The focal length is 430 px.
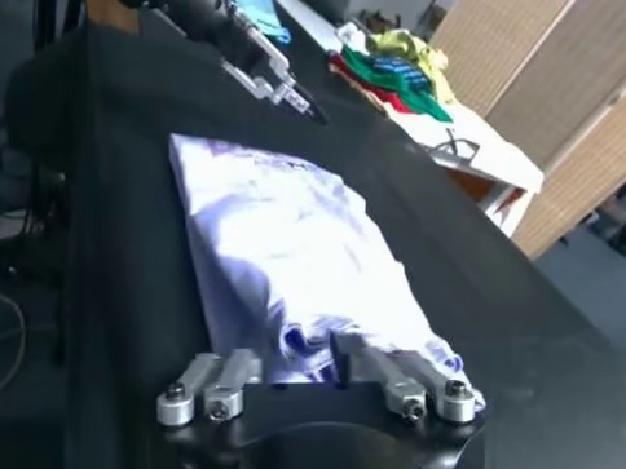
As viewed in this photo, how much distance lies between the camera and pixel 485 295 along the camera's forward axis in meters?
0.492

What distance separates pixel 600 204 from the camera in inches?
171.61

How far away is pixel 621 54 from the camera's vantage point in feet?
6.207

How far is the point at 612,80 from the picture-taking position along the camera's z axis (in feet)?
6.266

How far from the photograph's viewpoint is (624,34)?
1.889 meters

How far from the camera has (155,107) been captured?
0.454 m

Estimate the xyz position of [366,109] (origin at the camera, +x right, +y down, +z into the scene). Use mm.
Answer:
(105, -248, 857)

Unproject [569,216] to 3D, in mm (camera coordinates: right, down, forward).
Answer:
(1397, -98, 2422)

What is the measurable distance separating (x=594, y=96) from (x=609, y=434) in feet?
6.557

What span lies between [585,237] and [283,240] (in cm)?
454.8

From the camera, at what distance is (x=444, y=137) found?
1.019m

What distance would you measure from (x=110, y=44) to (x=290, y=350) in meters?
0.483

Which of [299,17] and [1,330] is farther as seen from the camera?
[299,17]

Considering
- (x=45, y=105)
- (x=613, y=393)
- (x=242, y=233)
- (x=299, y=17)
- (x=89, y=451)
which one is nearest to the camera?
(x=89, y=451)

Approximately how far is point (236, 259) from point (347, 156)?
0.382 meters

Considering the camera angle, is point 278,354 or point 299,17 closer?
point 278,354

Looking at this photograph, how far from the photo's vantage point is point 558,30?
2.123 metres

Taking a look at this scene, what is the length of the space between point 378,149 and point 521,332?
35.9 centimetres

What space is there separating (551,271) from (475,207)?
2674 millimetres

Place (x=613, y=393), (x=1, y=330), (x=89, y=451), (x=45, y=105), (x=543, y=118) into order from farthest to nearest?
(x=543, y=118) → (x=1, y=330) → (x=45, y=105) → (x=613, y=393) → (x=89, y=451)

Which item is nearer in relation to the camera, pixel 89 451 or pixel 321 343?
pixel 89 451

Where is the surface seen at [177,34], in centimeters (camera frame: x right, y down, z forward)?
(-22.1, -32.8, 68.3)

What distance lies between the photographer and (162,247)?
0.301 metres
